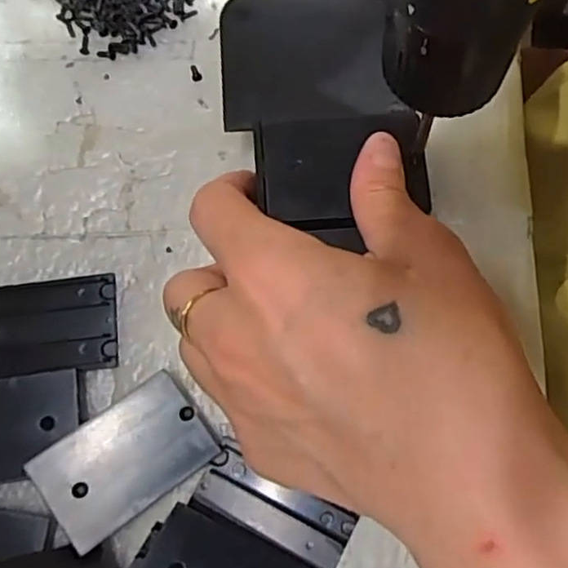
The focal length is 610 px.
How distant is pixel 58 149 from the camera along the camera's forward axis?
257 millimetres

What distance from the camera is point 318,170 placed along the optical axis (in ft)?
0.69

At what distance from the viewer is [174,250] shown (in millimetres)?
242

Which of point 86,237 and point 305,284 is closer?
point 305,284

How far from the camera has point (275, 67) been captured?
0.23 metres

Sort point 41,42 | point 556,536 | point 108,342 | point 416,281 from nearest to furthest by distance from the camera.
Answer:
point 556,536 → point 416,281 → point 108,342 → point 41,42

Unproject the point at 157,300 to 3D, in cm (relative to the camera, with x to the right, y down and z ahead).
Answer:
(-4.8, 0.6, 23.9)

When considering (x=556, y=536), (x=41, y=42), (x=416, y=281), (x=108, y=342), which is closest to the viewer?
(x=556, y=536)

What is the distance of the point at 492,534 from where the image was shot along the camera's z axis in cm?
12.7

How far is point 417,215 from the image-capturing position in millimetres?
178

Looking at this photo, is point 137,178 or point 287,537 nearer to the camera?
point 287,537

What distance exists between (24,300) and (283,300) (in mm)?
132

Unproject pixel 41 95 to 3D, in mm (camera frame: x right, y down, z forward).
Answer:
(-100, -78, 263)

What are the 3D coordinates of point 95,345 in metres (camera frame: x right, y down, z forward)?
(-0.069, 0.023, 0.236)

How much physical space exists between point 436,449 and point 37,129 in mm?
209

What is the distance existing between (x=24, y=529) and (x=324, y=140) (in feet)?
0.55

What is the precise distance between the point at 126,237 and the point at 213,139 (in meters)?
0.05

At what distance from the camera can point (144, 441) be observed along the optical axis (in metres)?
0.22

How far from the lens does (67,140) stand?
0.842ft

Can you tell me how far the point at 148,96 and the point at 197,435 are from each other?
0.453 ft

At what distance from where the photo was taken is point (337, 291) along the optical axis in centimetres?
15.1

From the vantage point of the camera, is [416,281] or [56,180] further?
[56,180]

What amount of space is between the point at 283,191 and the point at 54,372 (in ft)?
0.35
